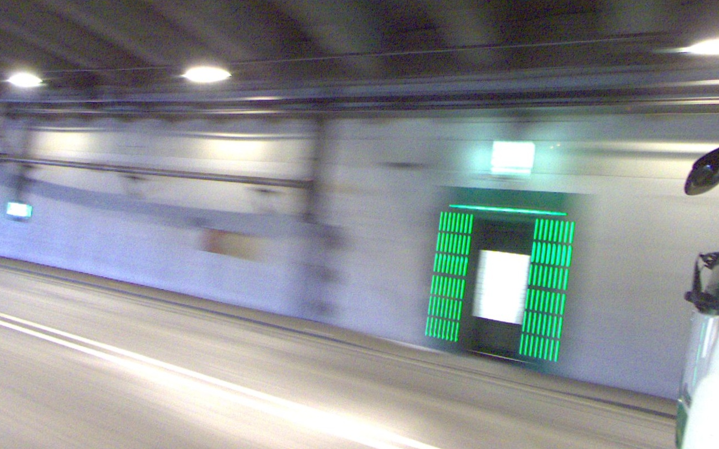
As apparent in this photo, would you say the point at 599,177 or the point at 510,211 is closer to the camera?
the point at 599,177

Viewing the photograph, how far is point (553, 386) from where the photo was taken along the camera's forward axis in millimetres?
7659

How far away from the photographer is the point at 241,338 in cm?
824

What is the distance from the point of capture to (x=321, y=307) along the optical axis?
10623 millimetres

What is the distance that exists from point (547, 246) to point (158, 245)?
28.7ft

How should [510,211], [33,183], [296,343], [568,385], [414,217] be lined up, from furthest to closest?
[33,183]
[414,217]
[510,211]
[296,343]
[568,385]

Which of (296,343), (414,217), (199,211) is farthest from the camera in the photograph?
(199,211)

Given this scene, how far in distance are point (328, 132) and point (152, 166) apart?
4.71 m

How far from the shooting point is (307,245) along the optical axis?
430 inches

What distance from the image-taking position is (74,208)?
1430cm

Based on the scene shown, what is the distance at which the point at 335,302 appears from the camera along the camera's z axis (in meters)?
10.5

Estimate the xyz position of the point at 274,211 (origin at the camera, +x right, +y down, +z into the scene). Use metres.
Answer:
(-1.78, -0.26, 11.47)

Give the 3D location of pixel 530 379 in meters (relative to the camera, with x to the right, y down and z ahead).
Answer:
(2.46, 2.15, 7.86)

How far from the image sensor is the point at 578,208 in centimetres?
863

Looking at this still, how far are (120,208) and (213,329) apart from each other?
21.2 ft

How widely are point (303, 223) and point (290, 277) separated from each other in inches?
42.3

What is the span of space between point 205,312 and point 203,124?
4.54m

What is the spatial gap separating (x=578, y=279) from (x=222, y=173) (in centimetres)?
764

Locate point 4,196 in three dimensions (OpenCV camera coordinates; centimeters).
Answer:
(-1014, -78, 1549)

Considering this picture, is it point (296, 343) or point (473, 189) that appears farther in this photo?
point (473, 189)

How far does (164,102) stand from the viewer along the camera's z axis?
12.9 m

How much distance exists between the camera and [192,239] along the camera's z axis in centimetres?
1239

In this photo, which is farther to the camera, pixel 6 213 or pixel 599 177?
pixel 6 213
